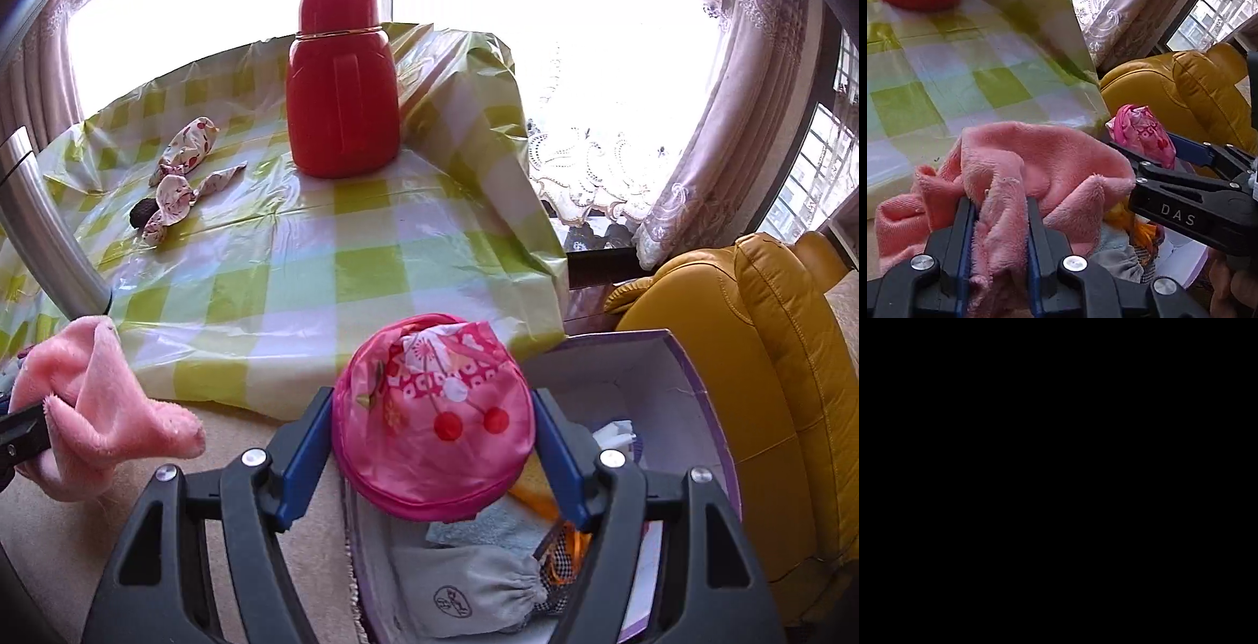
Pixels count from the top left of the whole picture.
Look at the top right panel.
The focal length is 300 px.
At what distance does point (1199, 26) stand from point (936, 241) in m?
2.264

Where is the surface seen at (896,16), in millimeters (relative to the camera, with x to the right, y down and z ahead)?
(-201, -178, 299)

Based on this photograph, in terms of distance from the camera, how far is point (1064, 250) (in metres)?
0.091

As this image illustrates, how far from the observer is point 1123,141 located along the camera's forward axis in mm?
227

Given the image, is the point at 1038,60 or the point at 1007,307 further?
the point at 1038,60

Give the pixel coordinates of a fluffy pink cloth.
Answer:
[1025, 162]

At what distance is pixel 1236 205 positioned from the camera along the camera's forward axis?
142mm

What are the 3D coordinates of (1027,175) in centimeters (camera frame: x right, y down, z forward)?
(-1.5, 0.7, 12.7)

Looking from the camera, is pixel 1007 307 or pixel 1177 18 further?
pixel 1177 18

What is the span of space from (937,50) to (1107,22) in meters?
1.086

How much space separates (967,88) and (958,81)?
0.045 ft

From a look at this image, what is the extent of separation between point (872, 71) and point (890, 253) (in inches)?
8.61

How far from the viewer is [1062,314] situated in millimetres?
70

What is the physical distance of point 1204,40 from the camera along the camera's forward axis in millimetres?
1885

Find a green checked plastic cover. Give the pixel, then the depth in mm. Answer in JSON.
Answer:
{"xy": [884, 93], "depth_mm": 236}

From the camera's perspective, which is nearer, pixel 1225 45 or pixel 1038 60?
pixel 1038 60

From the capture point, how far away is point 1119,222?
1.292ft

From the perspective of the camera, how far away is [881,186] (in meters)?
0.172

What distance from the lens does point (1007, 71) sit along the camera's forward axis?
33.6cm
